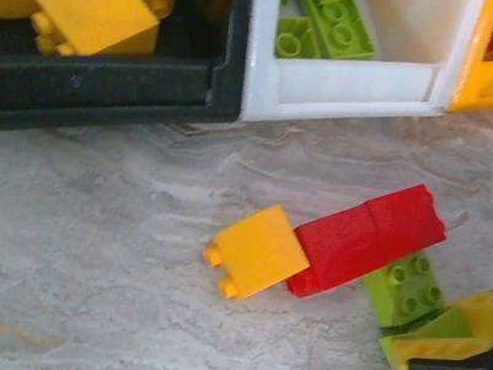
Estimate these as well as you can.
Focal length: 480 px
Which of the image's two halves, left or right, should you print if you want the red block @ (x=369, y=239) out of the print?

Left.

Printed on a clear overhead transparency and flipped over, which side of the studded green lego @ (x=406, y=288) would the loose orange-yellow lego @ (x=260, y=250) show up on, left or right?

Right.

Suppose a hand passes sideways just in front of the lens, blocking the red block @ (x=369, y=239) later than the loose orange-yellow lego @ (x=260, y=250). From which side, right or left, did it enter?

Left.

